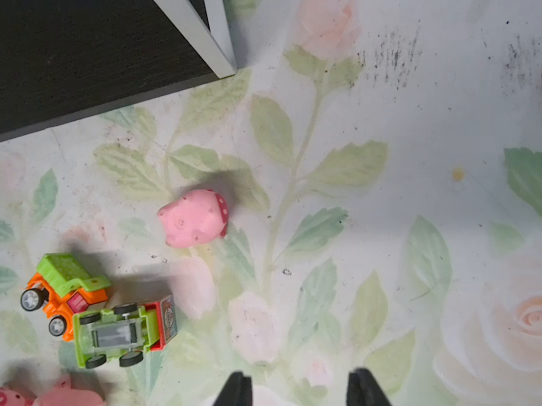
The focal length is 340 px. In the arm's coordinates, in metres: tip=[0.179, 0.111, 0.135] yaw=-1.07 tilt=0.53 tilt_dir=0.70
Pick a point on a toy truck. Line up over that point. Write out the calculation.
Toy truck: at (63, 289)
Going straight down, the gripper lands at: (314, 284)
Gap right in the picture ≈ -0.155 m
Gap up in the picture ≈ -0.003 m
Picture right, in the arm's axes = (cos(yaw), sin(yaw)) = (cos(-1.07), sin(-1.07)) = (0.480, -0.877)
Picture up, in the arm's axes = (-sin(yaw), cos(yaw)) = (0.877, 0.480)
Move = gap right × picture right + gap up × picture up = -0.155 × (0.480, -0.877) + (-0.003) × (0.877, 0.480) = (-0.077, 0.134) m
Goal = tip + move = (0.179, 0.111) + (-0.077, 0.134) = (0.102, 0.245) m
Distance to move = √((-0.077)² + 0.134²) = 0.155 m
Lined up before the move (within 0.02 m)? 0.155 ≥ 0.02, so no
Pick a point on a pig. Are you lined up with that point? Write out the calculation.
Pig: at (194, 219)
Going straight down, the gripper lands at: (314, 284)
Gap right in the picture ≈ -0.070 m
Gap up in the picture ≈ 0.039 m
Picture right, in the arm's axes = (cos(yaw), sin(yaw)) = (cos(-1.07), sin(-1.07)) = (0.480, -0.877)
Picture up, in the arm's axes = (-sin(yaw), cos(yaw)) = (0.877, 0.480)
Move = gap right × picture right + gap up × picture up = -0.070 × (0.480, -0.877) + 0.039 × (0.877, 0.480) = (0.001, 0.080) m
Goal = tip + move = (0.179, 0.111) + (0.001, 0.080) = (0.180, 0.191) m
Distance to move = √(0.001² + 0.080²) = 0.080 m
Lined up (within 0.02 m)? 0.080 ≥ 0.02, so no
